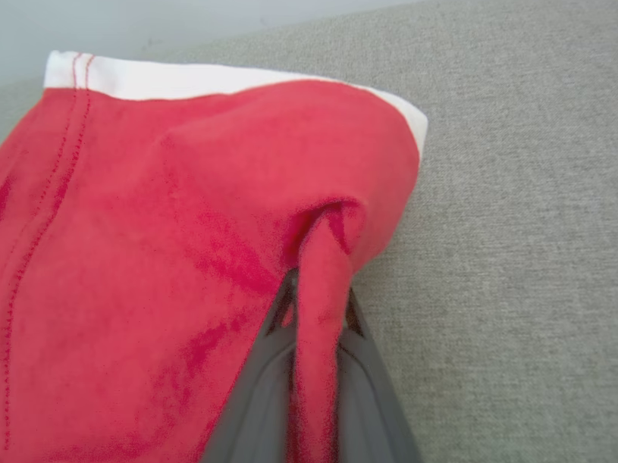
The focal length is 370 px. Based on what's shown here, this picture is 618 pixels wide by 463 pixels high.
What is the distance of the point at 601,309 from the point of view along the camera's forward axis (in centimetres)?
12.4

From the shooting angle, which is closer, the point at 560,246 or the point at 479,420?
the point at 479,420

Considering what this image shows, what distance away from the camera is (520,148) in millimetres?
161

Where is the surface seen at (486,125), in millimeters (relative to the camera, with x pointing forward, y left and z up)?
(171, -83, 50)

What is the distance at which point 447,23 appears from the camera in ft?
0.73

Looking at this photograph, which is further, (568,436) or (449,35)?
(449,35)

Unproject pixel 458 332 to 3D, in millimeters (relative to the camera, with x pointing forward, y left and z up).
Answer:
(129, -52, -36)

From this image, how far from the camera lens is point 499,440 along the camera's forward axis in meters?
0.11

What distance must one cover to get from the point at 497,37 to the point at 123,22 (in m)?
0.50

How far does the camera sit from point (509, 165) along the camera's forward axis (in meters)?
0.16

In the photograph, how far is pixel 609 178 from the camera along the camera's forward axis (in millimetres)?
146

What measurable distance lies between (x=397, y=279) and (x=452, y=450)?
5.8cm

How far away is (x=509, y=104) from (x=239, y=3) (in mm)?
418

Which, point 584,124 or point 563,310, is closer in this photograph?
point 563,310

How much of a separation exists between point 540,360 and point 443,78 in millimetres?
144

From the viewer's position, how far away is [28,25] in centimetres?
50.9

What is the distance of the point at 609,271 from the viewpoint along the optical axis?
12.9cm
